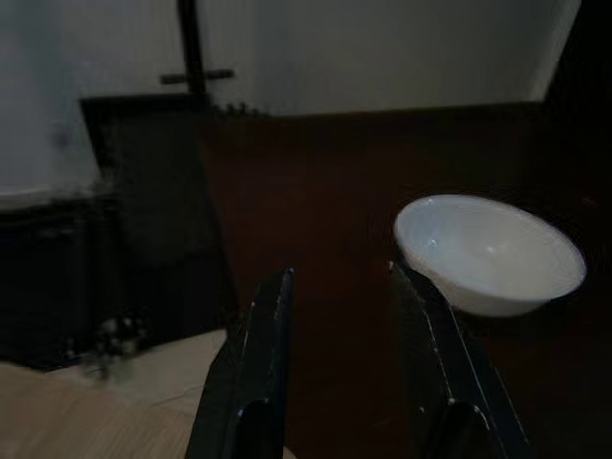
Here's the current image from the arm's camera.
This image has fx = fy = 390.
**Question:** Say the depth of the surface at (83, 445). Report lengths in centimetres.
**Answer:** About 23 centimetres from the camera.

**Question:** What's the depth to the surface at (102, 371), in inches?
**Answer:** Roughly 38 inches from the viewpoint.

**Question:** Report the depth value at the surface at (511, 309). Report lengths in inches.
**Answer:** 12 inches from the camera.

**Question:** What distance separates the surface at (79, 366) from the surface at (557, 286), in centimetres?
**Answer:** About 105 centimetres apart.

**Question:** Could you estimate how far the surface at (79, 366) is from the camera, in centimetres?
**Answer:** 96 centimetres.

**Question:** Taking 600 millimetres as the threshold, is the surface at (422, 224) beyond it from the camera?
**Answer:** nope

